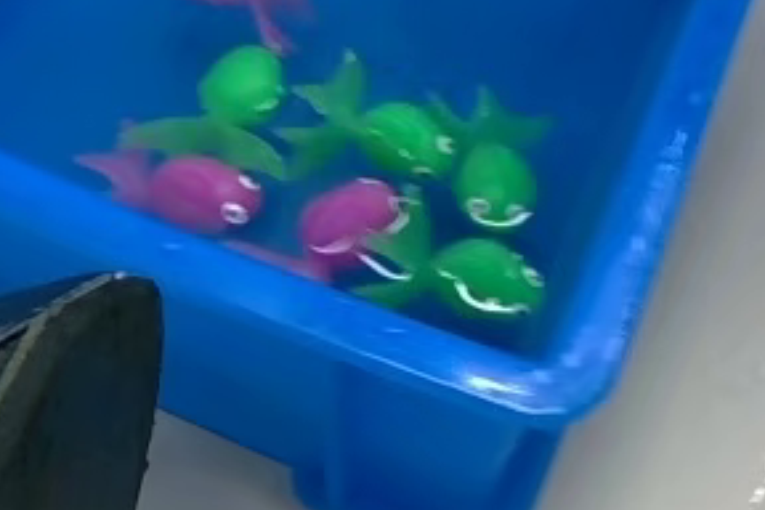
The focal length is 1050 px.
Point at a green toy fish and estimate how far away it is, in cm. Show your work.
Location: (243, 94)
Edges: (203, 156), (221, 56)
Size in the image = √((221 - 203)² + (156 - 56)²) = 102 px
Physical size ≈ 2.3 cm
Distance from the camera = focal length · physical size / size in the image = 1050 · 2.3 / 102 = 23.7 cm
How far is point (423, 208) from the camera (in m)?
0.232
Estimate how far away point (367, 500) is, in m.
0.204
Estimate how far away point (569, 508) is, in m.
0.222
